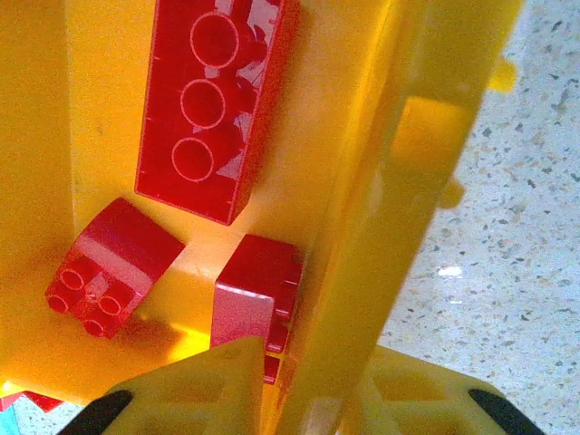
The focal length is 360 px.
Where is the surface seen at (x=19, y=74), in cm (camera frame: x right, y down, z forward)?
(-8.0, -4.3, 10.4)

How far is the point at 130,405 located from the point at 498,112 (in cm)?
11.8

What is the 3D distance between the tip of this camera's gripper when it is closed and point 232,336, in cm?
2.8

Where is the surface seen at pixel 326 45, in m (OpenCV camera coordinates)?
(0.010, -0.050, 0.100)

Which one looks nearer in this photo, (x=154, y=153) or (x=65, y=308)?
(x=154, y=153)

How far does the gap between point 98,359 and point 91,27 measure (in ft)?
0.392

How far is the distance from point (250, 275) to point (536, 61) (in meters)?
0.102

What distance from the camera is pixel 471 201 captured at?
116 millimetres

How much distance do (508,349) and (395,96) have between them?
0.137 meters

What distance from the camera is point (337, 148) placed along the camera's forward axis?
0.366 feet

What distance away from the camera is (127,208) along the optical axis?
13.3cm

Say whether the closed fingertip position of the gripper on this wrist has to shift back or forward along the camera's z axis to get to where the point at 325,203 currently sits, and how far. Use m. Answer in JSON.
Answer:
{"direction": "forward", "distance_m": 0.026}

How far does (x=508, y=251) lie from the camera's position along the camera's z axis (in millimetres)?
121

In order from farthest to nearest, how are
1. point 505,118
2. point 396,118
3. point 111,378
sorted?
point 111,378
point 505,118
point 396,118

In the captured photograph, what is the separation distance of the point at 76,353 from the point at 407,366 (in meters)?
0.129

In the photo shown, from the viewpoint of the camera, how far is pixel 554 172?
10.8cm

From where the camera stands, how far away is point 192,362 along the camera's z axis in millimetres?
74

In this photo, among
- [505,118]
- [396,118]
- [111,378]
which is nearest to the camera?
[396,118]

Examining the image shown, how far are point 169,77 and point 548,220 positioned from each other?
12.4cm

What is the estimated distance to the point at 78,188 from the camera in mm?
137

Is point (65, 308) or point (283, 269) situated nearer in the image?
point (283, 269)

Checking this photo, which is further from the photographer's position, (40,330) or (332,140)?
(40,330)

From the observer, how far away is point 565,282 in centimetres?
12.1

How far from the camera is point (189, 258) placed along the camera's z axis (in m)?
0.140

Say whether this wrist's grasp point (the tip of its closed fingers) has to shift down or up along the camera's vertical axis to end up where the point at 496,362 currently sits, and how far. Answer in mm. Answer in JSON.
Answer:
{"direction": "down", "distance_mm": 22}

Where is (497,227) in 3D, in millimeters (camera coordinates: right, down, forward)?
(69, 2, 118)

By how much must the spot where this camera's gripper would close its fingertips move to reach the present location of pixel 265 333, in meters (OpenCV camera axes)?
(-0.009, -0.001, 0.015)
